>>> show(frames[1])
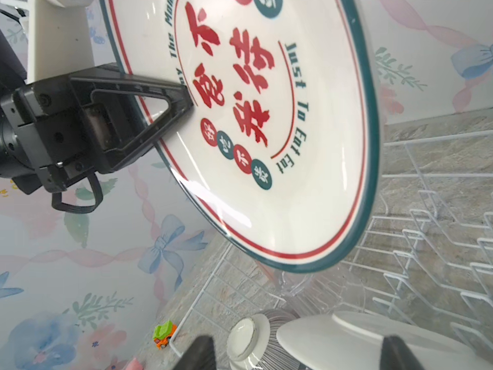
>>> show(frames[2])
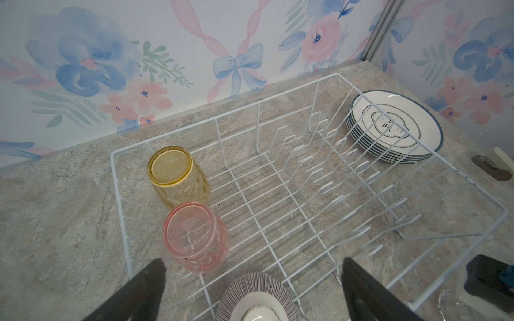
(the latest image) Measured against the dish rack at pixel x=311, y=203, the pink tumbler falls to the left in the image.
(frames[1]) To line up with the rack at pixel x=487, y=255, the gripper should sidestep right.
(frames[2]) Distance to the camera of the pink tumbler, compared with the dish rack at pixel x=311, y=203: closer.
